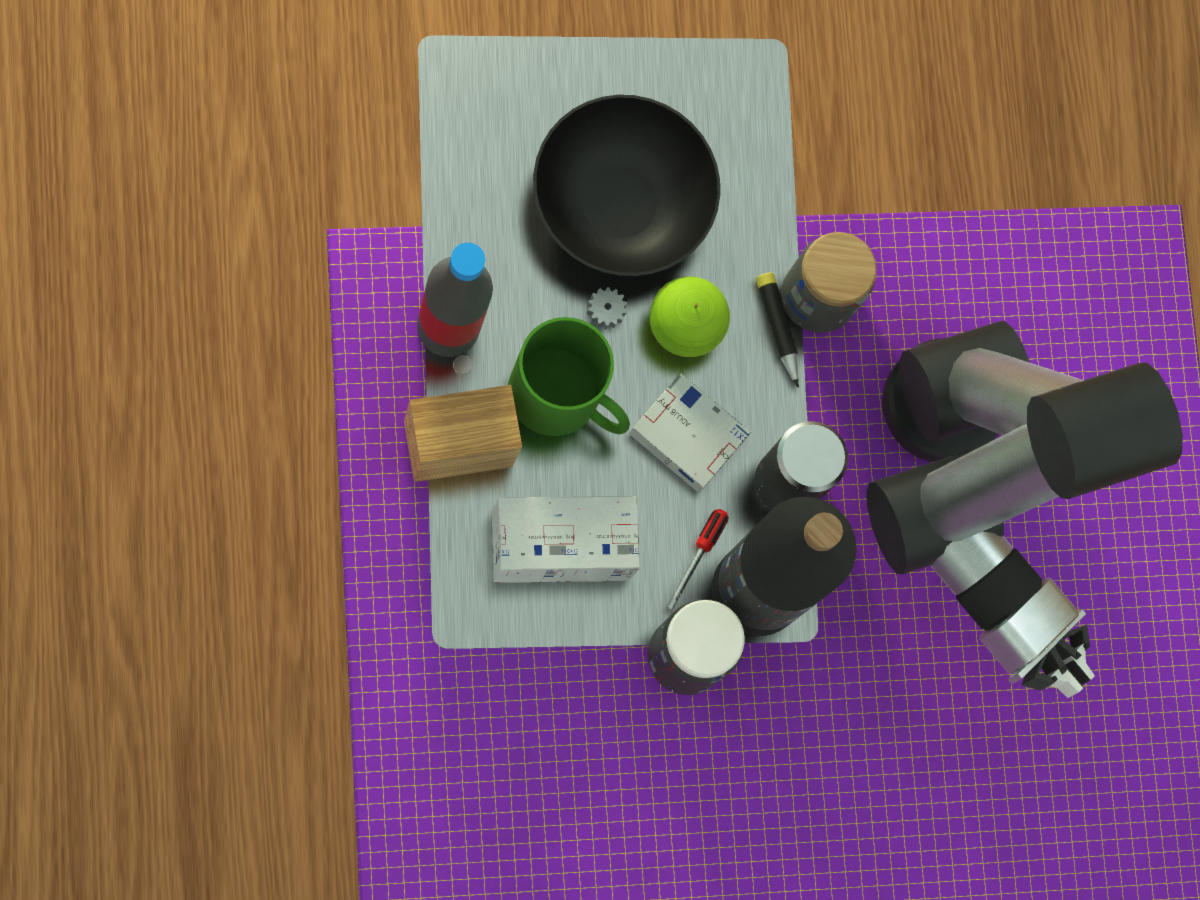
Give me the range from the camera to the spot at x=888, y=509.
2.50 m or so.
From the viewpoint of this shot, is the screwdriver @ x=703, y=547 under 1 m away? Write 1 for yes and 0 for no.
0
distance from camera to the coin @ x=462, y=364?
It's 2.62 m away.
distance camera the bottle @ x=785, y=565
2.36 m, roughly.
For the spot at x=992, y=99 and the box @ x=565, y=539, whose distance to the camera is larger?
My answer is the spot at x=992, y=99.
I'd like the distance from the camera to the spot at x=1017, y=444.
Estimated at 2.35 m.
